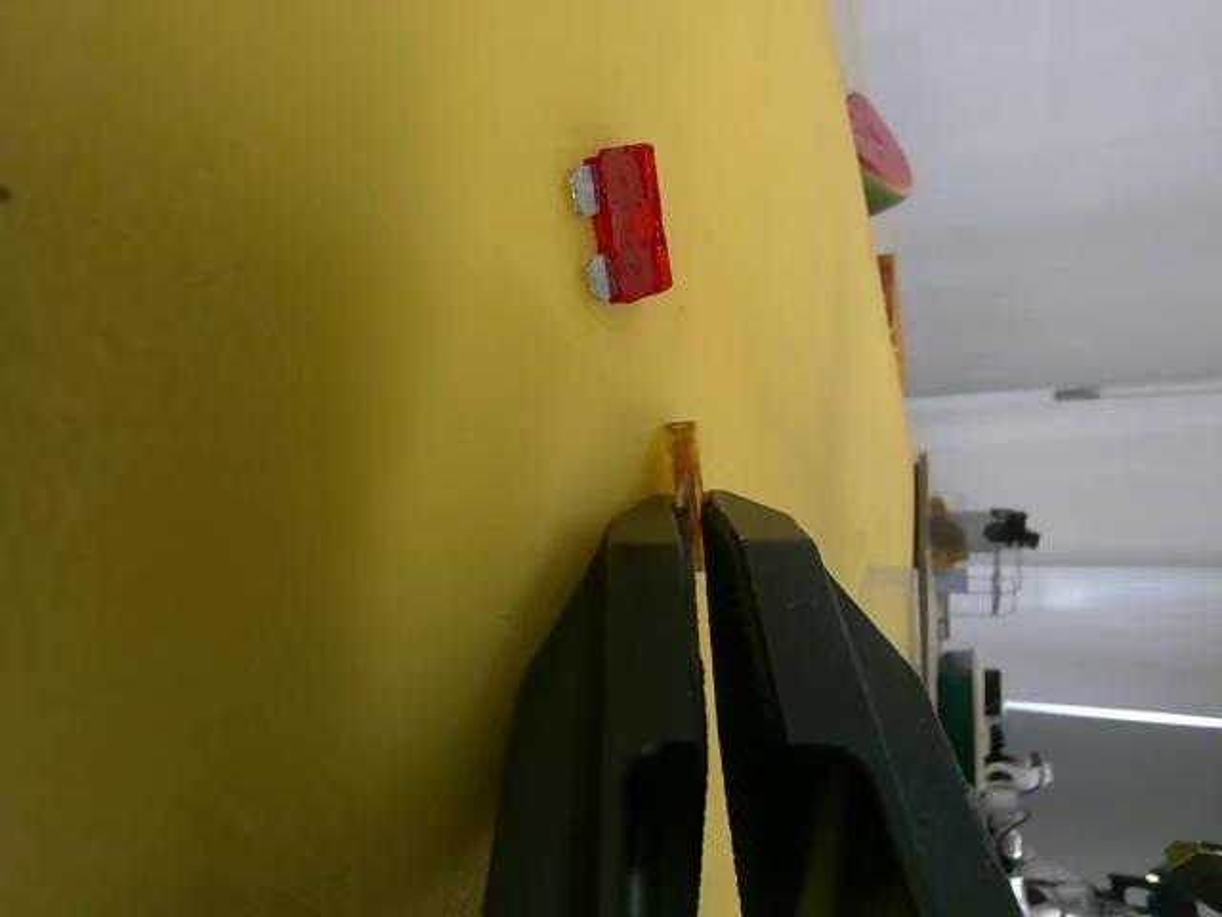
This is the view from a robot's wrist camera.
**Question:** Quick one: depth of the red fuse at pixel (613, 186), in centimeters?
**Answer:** 8.9 cm

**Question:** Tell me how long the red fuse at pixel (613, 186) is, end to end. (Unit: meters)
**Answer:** 0.018 m

